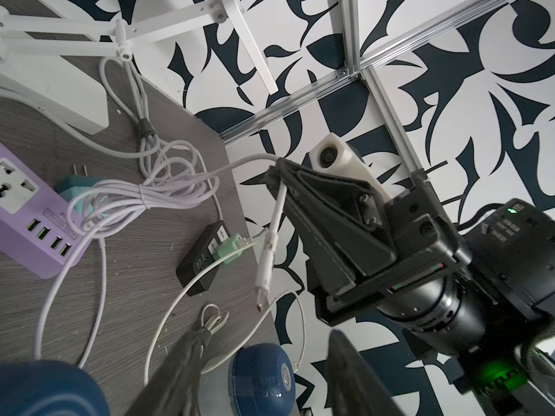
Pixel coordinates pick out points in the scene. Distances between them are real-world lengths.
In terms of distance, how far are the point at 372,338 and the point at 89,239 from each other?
666 millimetres

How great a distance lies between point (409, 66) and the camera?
688 mm

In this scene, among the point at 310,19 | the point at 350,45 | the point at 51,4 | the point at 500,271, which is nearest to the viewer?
the point at 500,271

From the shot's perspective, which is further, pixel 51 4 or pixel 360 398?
pixel 51 4

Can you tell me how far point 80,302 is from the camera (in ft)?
0.844

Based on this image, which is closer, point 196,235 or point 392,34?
point 196,235

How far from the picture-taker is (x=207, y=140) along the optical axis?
2.337 feet

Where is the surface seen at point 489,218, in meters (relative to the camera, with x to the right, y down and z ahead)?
(0.151, 0.006, 0.208)

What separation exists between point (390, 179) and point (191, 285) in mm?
530

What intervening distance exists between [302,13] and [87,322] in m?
0.603

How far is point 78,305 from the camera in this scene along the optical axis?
254 mm

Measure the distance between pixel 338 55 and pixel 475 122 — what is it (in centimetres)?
34.5

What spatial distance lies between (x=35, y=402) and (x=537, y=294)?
268mm

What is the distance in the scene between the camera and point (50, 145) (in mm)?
275

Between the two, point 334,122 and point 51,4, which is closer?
point 51,4

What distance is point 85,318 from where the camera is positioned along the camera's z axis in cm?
25.7

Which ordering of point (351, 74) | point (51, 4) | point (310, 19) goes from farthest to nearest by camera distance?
point (351, 74) > point (310, 19) > point (51, 4)

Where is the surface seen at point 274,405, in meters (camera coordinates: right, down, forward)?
(-0.005, 0.222, 0.340)

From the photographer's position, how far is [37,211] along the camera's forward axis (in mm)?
211

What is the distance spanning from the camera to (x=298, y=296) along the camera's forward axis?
2.470ft

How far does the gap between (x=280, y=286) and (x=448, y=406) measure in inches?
16.95

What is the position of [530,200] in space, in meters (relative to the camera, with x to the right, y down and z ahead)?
(0.523, -0.017, 0.608)

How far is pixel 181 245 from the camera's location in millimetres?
442
